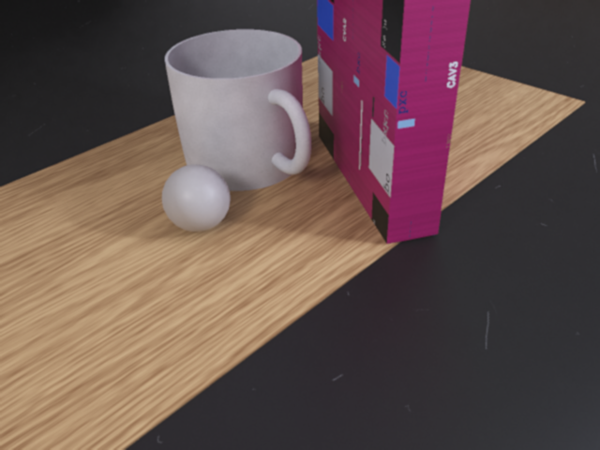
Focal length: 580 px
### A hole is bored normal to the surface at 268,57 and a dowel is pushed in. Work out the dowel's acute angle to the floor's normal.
about 90°

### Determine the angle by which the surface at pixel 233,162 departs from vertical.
about 3°

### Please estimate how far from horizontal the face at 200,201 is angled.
about 63°

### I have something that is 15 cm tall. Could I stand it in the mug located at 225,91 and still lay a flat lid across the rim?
no

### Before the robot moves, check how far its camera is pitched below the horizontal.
about 37°

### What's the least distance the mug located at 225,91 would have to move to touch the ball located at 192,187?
about 2 cm

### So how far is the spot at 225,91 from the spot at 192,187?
about 7 cm

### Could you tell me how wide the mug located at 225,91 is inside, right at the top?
about 9 cm

